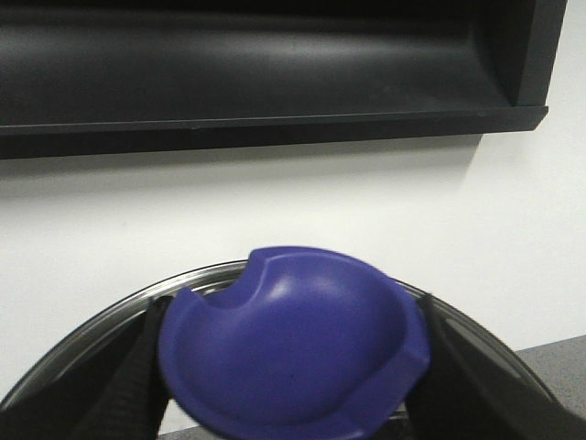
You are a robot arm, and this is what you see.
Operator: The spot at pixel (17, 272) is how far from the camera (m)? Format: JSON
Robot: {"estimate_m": 0.374}
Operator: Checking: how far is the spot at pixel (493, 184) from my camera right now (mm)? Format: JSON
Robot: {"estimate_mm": 511}
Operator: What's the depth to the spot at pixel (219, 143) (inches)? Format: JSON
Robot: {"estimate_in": 13.1}
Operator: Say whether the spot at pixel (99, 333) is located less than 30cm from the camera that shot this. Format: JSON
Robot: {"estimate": true}
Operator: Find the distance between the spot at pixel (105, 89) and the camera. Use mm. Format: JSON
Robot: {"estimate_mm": 319}
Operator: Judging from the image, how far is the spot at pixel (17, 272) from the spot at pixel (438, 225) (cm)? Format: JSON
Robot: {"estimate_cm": 40.8}
